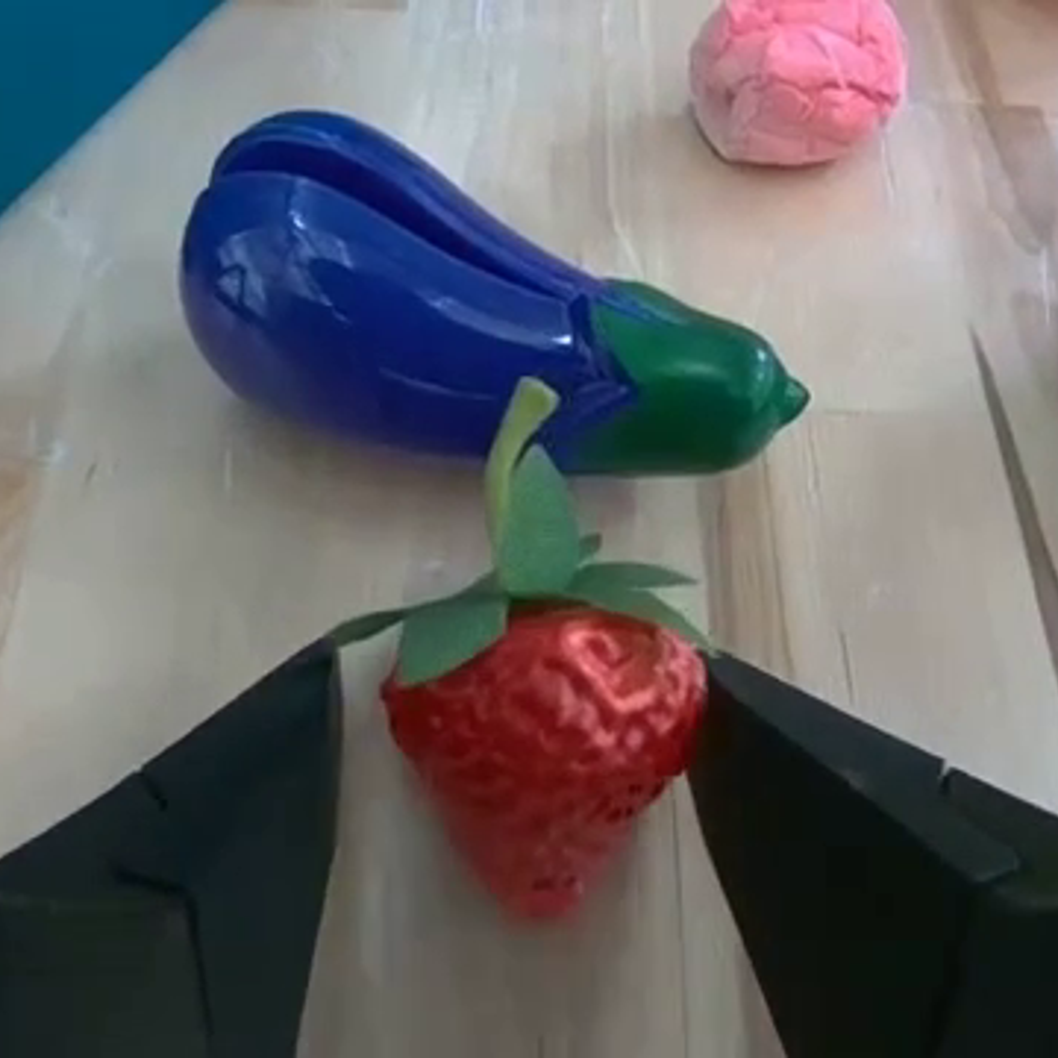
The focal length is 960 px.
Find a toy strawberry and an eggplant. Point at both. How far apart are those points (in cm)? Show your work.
Toy strawberry: at (545, 745), depth ≈ 8.9 cm
Eggplant: at (424, 295), depth ≈ 10.7 cm
Offset across the image ≈ 4.7 cm
Depth offset = 10.7 - 8.9 = 1.8 cm
Straight-line distance = sqrt(offset across the image^2 + depth offset^2) = sqrt(4.7^2 + 1.8^2) = 5.0 cm
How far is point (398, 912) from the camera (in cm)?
10.5
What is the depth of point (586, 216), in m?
0.149
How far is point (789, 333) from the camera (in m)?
0.140
